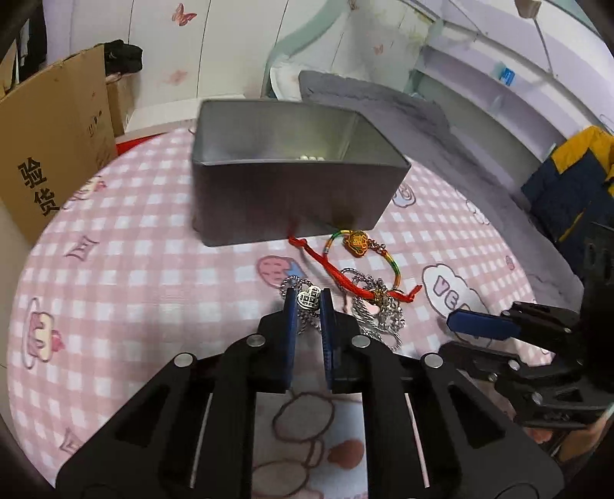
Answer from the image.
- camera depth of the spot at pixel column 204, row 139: 17.3 centimeters.
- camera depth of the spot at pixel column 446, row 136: 110.9 centimeters.
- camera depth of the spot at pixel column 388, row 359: 6.7 centimeters.
